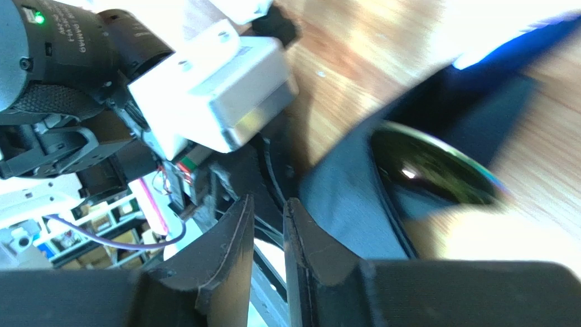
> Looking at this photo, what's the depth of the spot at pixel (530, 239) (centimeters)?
13.3 cm
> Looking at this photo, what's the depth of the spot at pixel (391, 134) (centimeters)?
15.0 cm
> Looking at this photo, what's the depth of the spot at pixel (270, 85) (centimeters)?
13.0 cm
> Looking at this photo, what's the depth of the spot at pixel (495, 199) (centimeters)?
13.5 cm
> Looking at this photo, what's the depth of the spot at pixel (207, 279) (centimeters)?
6.8 cm
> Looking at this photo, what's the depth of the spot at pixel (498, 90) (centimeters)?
11.8 cm
